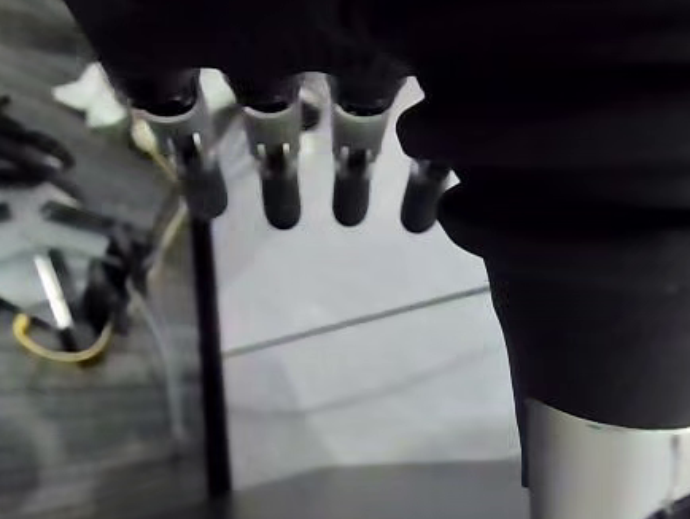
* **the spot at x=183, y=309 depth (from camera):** 0.839m
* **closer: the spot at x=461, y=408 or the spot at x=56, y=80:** The spot at x=461, y=408
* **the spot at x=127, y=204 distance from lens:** 0.823m
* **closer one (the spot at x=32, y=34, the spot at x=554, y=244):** The spot at x=554, y=244
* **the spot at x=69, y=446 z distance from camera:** 0.609m
